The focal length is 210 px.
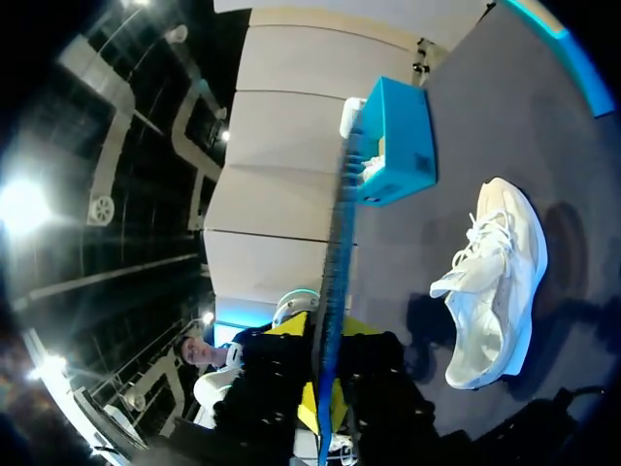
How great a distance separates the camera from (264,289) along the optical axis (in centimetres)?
193.2

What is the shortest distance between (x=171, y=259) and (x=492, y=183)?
5.315m

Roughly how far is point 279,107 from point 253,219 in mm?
1147

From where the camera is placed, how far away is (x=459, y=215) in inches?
13.39

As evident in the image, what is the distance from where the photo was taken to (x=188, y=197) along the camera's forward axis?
13.772 feet

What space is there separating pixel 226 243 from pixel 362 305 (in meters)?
1.336

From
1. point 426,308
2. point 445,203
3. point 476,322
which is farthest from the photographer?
point 426,308

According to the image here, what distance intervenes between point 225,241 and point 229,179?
2.063 ft

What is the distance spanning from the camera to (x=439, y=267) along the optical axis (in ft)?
1.281

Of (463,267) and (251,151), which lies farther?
(251,151)

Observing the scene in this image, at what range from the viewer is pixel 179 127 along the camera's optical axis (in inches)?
123.87

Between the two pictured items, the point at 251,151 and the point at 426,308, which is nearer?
the point at 426,308

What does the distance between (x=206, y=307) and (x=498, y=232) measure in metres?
6.047

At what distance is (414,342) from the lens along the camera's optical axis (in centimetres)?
42.5

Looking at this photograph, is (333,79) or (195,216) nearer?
(333,79)

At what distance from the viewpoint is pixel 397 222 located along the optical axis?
61.0 centimetres

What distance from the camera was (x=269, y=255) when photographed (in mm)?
1739

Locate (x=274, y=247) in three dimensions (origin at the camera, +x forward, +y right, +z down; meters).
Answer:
(1.703, -0.423, 0.069)

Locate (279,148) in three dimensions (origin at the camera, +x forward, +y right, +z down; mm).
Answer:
(1856, -436, -900)

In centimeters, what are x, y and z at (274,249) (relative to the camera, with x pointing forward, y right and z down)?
(171.0, -42.5, 8.6)

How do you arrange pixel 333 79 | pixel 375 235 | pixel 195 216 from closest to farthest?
pixel 375 235
pixel 333 79
pixel 195 216

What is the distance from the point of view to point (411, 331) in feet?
1.470

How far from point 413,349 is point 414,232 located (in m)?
0.304
